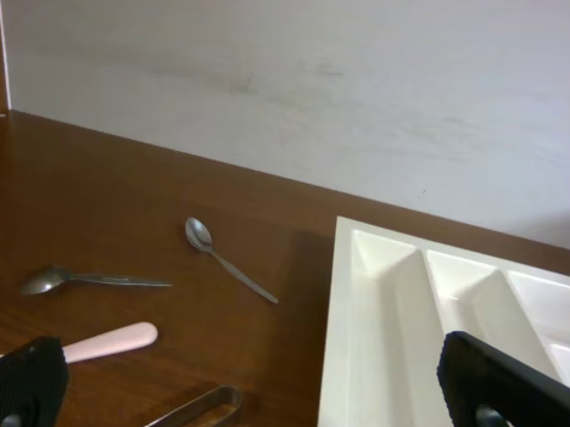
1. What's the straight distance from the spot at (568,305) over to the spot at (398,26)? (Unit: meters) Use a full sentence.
Taking depth into account, the spot at (568,305) and the spot at (398,26) are 0.372 m apart.
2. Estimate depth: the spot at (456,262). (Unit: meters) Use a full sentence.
In camera coordinates, the spot at (456,262) has a depth of 0.415 m.
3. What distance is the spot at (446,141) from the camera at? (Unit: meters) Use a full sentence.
Relative to the camera, the spot at (446,141) sits at a depth of 0.559 m.
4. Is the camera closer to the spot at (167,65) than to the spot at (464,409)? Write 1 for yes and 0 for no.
0
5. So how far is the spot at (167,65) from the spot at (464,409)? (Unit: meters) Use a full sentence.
Measured point to point, the spot at (167,65) and the spot at (464,409) are 0.609 m apart.
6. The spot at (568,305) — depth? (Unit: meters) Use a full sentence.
From the viewpoint of this photo, the spot at (568,305) is 0.420 m away.
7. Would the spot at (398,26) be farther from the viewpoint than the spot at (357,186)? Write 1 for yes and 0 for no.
0
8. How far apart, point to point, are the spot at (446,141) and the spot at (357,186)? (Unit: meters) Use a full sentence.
The distance of the spot at (446,141) from the spot at (357,186) is about 0.136 m.
